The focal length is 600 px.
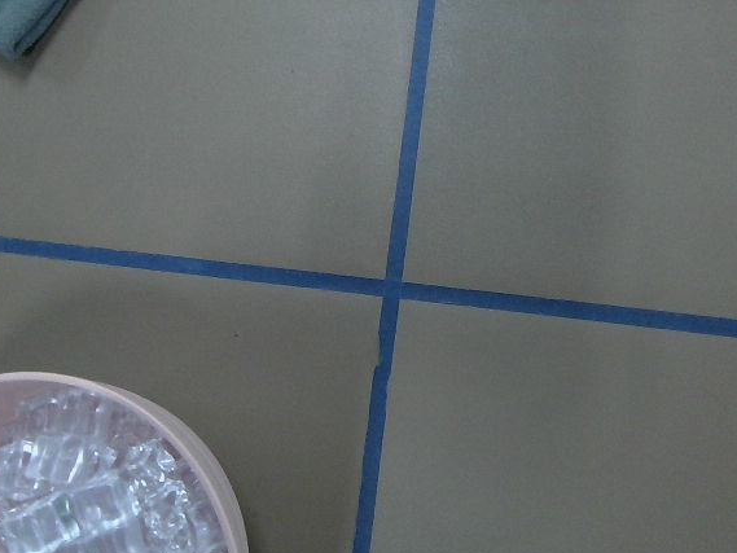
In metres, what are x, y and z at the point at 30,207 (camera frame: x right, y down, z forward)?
(-0.214, -0.043, 0.374)

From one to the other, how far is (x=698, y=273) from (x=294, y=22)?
281 millimetres

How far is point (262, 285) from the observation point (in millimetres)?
359

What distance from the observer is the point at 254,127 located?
0.366m

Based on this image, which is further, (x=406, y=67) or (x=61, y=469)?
(x=406, y=67)

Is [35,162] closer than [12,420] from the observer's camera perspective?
No

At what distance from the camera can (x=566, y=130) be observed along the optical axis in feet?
1.152

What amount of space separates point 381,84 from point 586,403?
221 mm

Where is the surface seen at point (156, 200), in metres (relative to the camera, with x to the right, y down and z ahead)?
(-0.132, -0.047, 0.368)

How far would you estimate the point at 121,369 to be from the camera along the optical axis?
36.2 centimetres

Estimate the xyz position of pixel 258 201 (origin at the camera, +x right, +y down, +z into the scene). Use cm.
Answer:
(-6.7, -4.6, 36.3)

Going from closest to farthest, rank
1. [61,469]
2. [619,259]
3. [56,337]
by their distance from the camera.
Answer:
[61,469], [619,259], [56,337]

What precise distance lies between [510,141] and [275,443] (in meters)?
0.225

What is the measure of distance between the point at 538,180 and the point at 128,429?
0.263 metres

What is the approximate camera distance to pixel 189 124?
0.369m

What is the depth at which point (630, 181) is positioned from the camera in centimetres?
34.7

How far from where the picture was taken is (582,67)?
353 millimetres

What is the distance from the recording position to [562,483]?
33.9 cm

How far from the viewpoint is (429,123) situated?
1.174 feet

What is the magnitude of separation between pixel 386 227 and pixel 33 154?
0.757ft

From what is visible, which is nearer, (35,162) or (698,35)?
(698,35)

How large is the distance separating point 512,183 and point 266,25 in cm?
18.1

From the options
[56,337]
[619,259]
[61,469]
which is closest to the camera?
[61,469]
